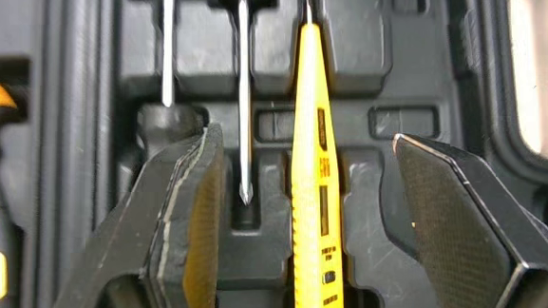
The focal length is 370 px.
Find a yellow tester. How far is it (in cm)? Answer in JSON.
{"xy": [316, 217], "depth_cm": 12.7}
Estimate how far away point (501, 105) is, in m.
0.126
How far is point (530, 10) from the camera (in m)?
0.148
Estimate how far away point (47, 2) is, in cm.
11.9
